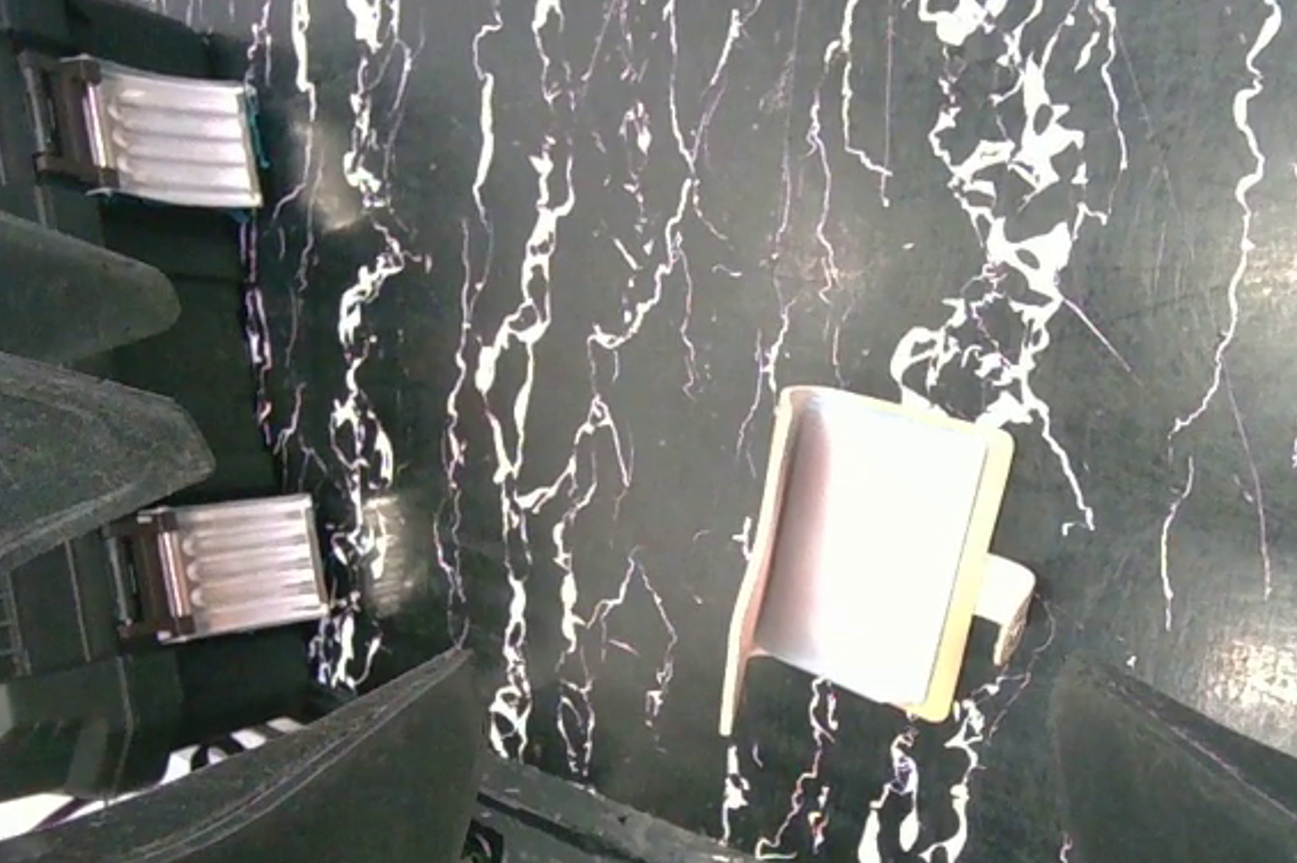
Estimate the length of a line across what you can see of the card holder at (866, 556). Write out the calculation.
Physical size ≈ 10.4 cm
Edges: (864, 695), (921, 407)
Size in pixels = √((921 - 864)² + (695 - 407)²) = 294 px
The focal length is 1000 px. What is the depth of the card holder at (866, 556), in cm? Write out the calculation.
Distance = focal length · physical size / size in pixels = 1000 · 10.4 / 294 = 35.4 cm
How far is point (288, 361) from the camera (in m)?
0.545
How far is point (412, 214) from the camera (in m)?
0.478
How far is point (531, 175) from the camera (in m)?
0.433
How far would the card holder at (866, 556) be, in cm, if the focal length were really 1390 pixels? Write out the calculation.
Distance = focal length · physical size / size in pixels = 1390 · 10.4 / 294 = 49.2 cm
